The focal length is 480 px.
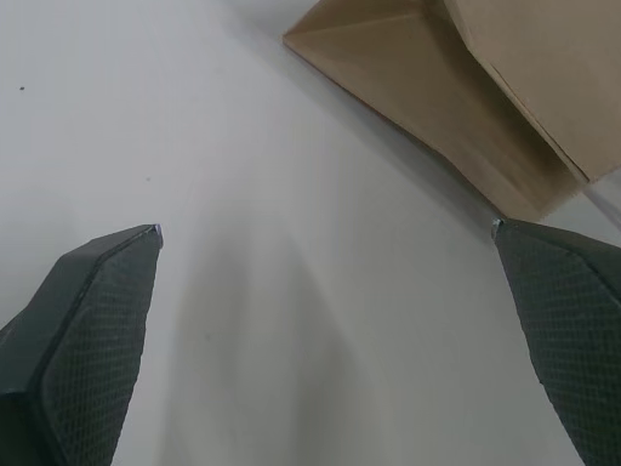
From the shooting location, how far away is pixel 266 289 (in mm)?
146

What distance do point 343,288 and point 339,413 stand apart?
3.8cm

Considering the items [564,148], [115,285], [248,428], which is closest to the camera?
[115,285]

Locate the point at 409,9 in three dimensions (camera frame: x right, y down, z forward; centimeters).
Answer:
(4.1, -9.4, 19.8)

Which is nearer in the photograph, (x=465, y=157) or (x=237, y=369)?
(x=237, y=369)

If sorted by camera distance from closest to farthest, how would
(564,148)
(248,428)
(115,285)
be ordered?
(115,285) < (248,428) < (564,148)

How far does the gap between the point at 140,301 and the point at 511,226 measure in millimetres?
74

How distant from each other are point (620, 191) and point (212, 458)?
0.193 meters

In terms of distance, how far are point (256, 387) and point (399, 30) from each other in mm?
160

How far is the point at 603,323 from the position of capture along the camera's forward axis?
0.070 metres

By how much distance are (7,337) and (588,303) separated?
81 mm

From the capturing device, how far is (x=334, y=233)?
0.536 ft

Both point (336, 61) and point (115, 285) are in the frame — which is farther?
point (336, 61)

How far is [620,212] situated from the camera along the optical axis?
0.650 feet

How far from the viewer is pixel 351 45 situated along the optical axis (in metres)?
0.210

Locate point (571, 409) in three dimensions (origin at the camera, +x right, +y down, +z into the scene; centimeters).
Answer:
(4.1, 2.8, 7.7)

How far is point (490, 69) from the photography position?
15.6 centimetres

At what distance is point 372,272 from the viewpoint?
157 millimetres

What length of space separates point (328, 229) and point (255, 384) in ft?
0.190

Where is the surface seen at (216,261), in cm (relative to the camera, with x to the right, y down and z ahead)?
(-2.9, 0.9, 14.7)

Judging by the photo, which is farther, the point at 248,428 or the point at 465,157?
the point at 465,157

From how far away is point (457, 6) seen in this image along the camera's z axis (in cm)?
15.2

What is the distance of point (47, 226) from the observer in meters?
0.139
